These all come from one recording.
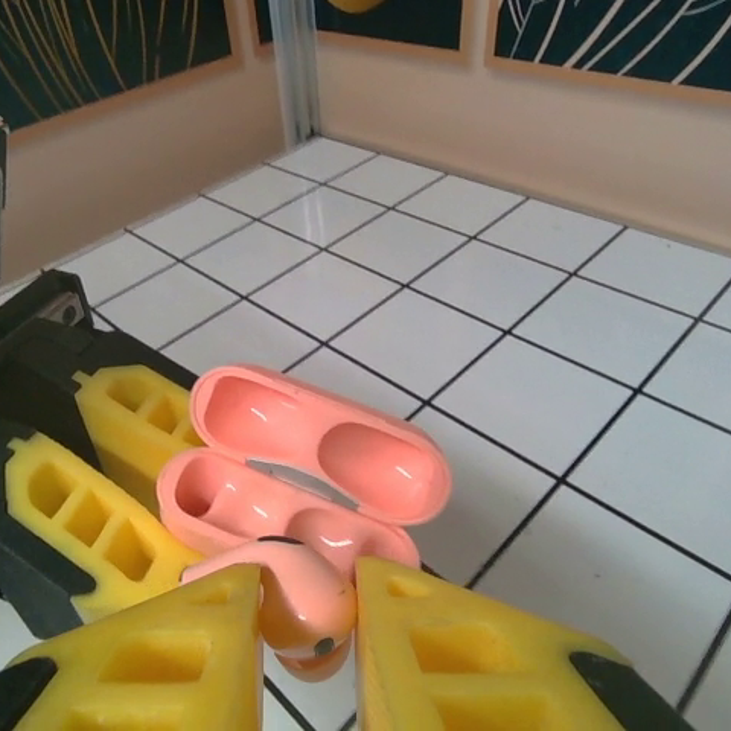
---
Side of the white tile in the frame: right.
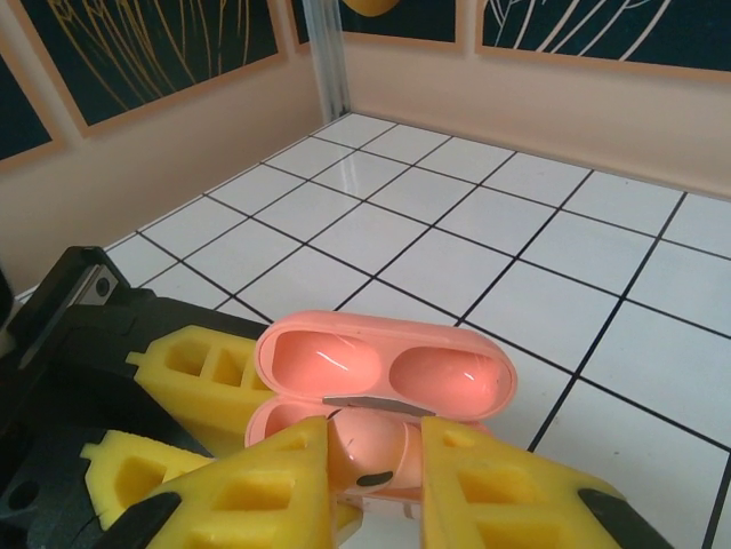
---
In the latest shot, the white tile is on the right.
